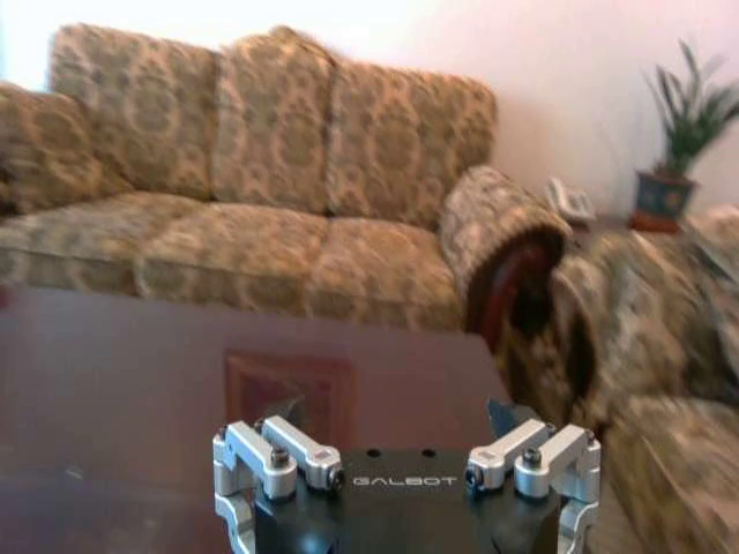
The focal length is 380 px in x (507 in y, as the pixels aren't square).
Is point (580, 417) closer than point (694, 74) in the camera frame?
Yes

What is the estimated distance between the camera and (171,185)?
1.75 metres

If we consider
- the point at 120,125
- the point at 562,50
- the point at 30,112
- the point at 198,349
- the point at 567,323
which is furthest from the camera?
the point at 562,50

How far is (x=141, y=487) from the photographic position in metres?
0.51

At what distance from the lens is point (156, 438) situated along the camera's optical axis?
1.896ft

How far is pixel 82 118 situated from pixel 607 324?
82.80 inches

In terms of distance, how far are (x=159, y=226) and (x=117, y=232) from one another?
0.476 feet

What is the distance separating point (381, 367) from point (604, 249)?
0.70m

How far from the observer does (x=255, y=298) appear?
1.24 m

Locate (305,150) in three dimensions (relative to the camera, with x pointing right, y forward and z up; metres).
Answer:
(-0.310, 1.753, 0.464)

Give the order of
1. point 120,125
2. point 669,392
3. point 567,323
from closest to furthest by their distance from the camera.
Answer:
1. point 669,392
2. point 567,323
3. point 120,125

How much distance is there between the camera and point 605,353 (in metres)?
1.00

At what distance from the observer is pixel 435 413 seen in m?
0.69

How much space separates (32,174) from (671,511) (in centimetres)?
203.5

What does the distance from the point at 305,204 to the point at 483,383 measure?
47.93 inches

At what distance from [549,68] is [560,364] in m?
1.29

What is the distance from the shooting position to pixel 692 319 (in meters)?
0.92

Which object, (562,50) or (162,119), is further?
(562,50)

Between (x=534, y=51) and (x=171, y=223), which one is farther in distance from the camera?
(x=534, y=51)

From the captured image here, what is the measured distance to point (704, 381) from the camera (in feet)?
3.02

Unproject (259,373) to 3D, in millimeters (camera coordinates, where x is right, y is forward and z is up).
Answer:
(-219, 730, -131)

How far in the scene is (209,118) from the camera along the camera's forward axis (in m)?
1.74

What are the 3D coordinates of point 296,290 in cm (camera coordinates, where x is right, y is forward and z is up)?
(-24.9, 123.8, -1.7)
